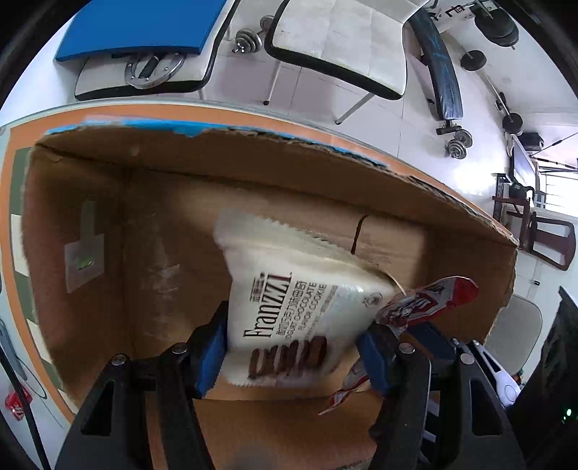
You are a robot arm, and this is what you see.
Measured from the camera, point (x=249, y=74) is 74.3 centimetres away.
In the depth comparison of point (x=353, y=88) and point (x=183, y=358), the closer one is point (x=183, y=358).
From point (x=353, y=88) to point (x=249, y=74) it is 48.4 centimetres.
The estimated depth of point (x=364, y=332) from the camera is 8.8 centimetres.
